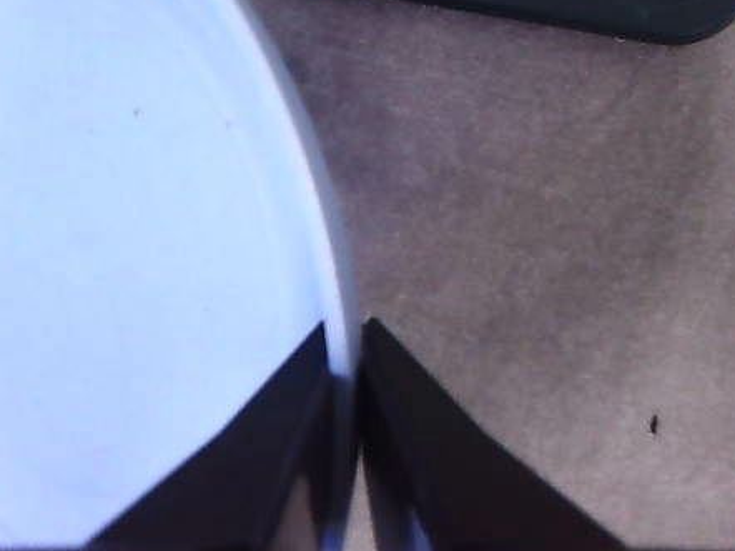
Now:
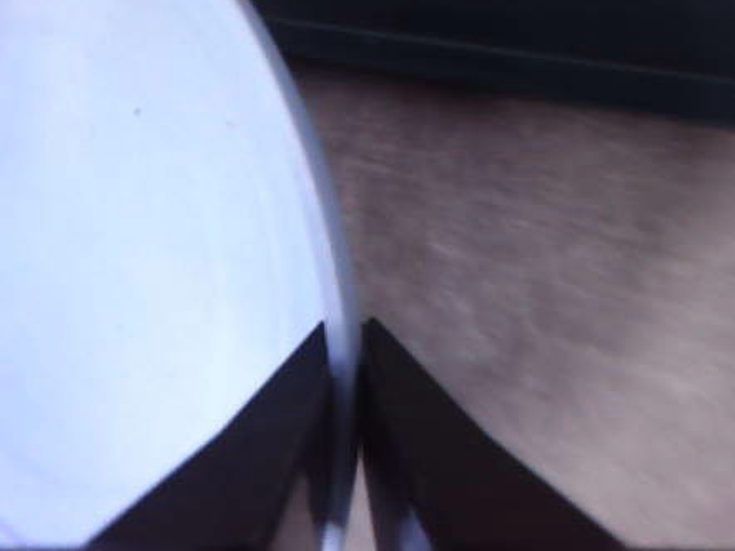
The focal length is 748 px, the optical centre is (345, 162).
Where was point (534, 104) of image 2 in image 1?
[471, 14]
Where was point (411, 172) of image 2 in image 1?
[378, 57]
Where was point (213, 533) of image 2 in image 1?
on the gripper
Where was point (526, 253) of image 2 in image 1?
[456, 113]
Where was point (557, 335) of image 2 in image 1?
[473, 166]
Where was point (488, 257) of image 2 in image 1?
[429, 115]
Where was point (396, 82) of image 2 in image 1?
out of view
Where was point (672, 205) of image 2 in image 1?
[556, 80]
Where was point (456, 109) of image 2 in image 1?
[415, 15]
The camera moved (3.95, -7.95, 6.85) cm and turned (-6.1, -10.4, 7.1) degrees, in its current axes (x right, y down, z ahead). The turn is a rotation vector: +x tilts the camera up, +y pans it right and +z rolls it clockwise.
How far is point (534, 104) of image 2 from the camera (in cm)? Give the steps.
In image 1: (471, 14)
Lens distortion: small
Without the rotation = (471, 14) rotated by (6.1, 10.4, -7.1) degrees = (596, -105)
Parallax in y = -105 - 104 = -209 px
Pixels from centre = -105 - 162 = -267 px
Depth = (focal length * move down - pixels from centre * move ahead) / parallax = (748 * (-7.95) - (-267) * 6.85) / (-209) = (-5946.6 - (-1828.95)) / (-209) = -4117.65 / (-209) = 19.7 cm
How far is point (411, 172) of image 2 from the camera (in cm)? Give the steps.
In image 1: (378, 57)
Lens distortion: small
Without the rotation = (378, 57) rotated by (6.1, 10.4, -7.1) degrees = (500, -41)
Parallax in y = -41 - 172 = -213 px
Pixels from centre = -41 - 162 = -203 px
Depth = (focal length * move down - pixels from centre * move ahead) / parallax = (748 * (-7.95) - (-203) * 6.85) / (-213) = (-5946.6 - (-1390.55)) / (-213) = -4556.05 / (-213) = 21.4 cm
